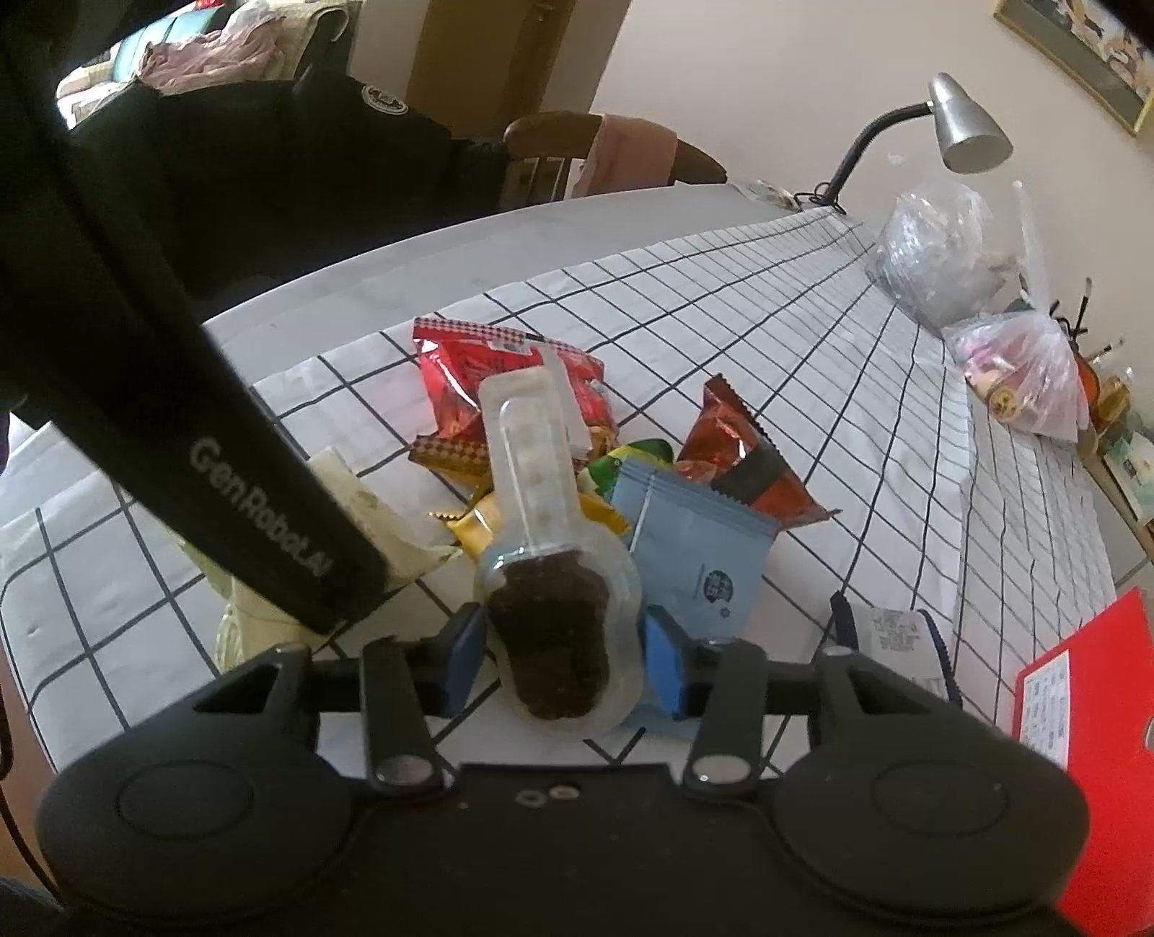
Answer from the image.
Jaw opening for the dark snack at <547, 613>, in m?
0.027 m
